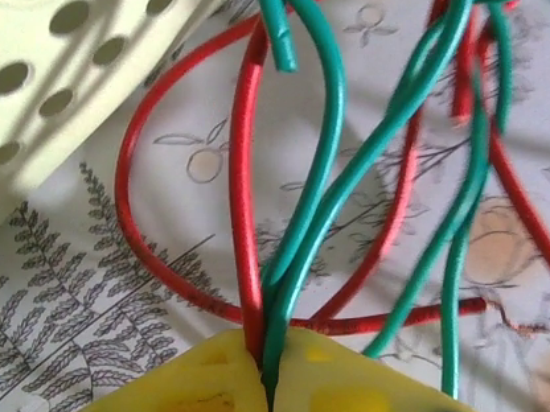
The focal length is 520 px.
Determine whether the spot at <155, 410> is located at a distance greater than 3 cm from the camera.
Yes.
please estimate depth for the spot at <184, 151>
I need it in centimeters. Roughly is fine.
12 cm.
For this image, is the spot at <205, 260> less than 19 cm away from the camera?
Yes.
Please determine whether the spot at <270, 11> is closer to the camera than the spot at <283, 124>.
Yes.
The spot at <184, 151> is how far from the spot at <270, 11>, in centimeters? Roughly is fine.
6 cm.
